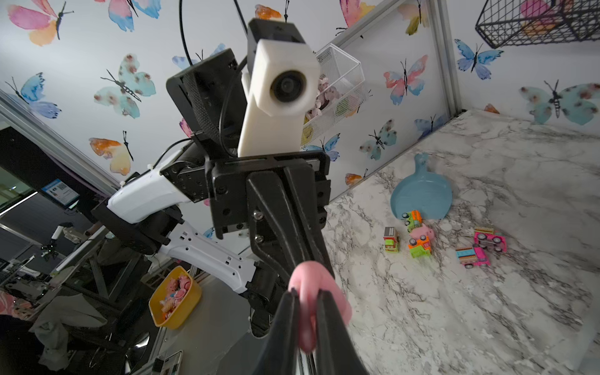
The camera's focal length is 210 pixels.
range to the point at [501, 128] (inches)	22.6
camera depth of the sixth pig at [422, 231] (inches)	18.8
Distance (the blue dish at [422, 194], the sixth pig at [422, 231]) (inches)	4.9
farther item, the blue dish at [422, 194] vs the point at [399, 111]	point at [399, 111]
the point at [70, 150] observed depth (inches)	22.2
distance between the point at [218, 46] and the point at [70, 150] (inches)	18.9
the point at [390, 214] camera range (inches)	23.0
